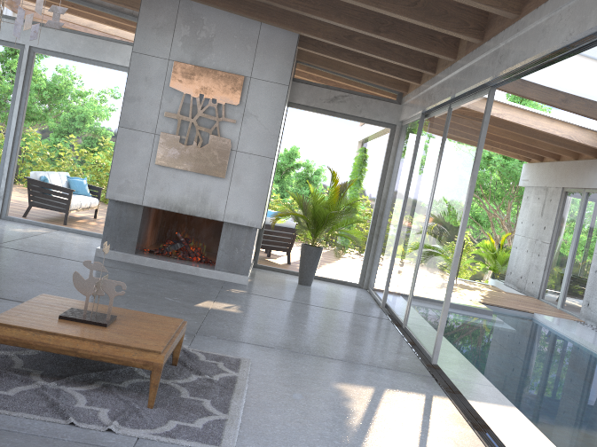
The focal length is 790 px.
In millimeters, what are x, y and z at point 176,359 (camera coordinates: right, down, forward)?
(-869, 978, 5691)

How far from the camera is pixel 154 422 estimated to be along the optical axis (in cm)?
441

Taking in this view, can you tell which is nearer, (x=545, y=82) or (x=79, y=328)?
(x=79, y=328)

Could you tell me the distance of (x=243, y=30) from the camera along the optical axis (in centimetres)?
1031

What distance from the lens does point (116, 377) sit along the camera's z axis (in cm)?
515

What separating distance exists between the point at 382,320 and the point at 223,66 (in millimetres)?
3863

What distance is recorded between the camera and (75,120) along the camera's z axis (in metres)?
12.5

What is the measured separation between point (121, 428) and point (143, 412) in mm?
308

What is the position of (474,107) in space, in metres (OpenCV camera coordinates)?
(1.80, -1.19, 8.00)

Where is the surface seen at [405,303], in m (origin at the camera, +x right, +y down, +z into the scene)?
(1.32, 0.99, 9.57)

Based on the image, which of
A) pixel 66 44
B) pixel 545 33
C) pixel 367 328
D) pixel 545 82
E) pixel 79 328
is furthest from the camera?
pixel 66 44

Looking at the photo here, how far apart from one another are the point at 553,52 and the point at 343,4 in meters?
3.54

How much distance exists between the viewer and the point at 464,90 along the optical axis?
804 cm

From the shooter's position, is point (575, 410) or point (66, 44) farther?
point (66, 44)

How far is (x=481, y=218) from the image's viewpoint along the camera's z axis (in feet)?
123

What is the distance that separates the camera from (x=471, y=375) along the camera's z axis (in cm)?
739

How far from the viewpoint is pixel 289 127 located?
12.5 meters

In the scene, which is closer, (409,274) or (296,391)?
(296,391)

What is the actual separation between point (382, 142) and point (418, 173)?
213 cm

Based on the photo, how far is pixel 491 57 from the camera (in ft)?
23.1

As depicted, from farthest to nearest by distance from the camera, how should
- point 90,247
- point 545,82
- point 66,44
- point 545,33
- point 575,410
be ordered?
1. point 66,44
2. point 90,247
3. point 545,82
4. point 575,410
5. point 545,33

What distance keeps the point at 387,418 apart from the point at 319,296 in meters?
5.38

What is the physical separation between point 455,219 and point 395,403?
8.48ft
